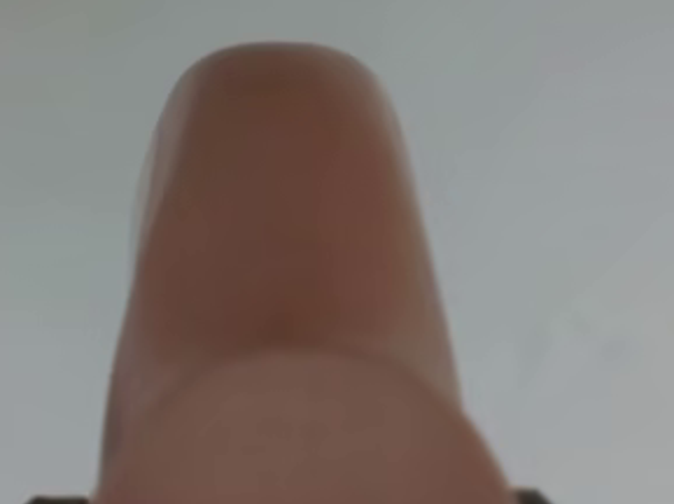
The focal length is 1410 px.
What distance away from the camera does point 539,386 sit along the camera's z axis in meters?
0.30

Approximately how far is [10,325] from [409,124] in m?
0.09

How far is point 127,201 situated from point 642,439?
12.0 cm

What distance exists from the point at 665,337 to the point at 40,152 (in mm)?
134

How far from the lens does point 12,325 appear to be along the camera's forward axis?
275 millimetres

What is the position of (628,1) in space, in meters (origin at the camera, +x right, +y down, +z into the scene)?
(0.058, -0.050, 0.285)

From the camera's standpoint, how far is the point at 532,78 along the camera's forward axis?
285 mm

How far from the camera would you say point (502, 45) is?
282 millimetres

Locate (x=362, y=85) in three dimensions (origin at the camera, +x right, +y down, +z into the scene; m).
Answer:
(0.005, -0.033, 0.275)

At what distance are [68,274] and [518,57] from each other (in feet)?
0.33

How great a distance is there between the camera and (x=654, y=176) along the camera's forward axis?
29.4 cm

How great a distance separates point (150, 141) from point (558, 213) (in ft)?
0.28

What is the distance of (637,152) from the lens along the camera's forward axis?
0.29 metres

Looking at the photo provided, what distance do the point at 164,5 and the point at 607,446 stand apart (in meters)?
0.13

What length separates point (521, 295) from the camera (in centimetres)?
29.3

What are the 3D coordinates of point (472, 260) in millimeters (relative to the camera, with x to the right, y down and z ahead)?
(27, 2, 290)

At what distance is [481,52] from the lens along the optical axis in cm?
28.2

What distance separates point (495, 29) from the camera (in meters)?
0.28
